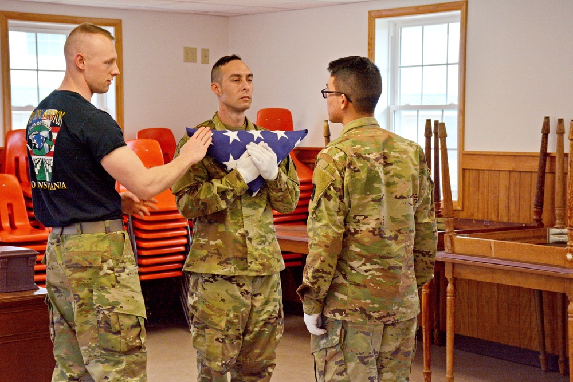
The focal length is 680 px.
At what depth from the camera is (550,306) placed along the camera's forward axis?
4453 mm

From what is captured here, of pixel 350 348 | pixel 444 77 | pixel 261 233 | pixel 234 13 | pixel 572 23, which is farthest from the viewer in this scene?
pixel 234 13

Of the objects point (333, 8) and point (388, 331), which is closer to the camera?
point (388, 331)

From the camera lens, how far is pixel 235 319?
2809 mm

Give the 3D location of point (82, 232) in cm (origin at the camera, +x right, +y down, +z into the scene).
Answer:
(-68, 14, 229)

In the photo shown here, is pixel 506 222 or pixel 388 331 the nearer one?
pixel 388 331

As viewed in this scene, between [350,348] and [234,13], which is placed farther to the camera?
[234,13]

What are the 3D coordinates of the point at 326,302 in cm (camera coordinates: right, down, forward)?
(14, 38, 233)

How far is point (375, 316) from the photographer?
7.42 ft

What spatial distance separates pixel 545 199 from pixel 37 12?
4.32m

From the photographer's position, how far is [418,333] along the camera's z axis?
17.0 ft

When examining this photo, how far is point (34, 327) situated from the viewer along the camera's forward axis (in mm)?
3084

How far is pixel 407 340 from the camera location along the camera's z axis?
92.0 inches

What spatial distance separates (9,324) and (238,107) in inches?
54.7

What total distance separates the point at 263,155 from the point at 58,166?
86 centimetres

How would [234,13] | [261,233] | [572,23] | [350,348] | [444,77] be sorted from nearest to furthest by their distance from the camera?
[350,348] → [261,233] → [572,23] → [444,77] → [234,13]

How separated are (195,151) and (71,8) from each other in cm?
399

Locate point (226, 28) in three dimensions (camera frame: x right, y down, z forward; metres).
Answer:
(-0.60, -1.60, 6.75)

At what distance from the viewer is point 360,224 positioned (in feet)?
7.45

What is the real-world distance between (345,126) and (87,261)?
3.24 ft

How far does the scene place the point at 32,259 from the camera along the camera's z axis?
10.4ft

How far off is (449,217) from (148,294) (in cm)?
276

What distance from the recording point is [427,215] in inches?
97.4
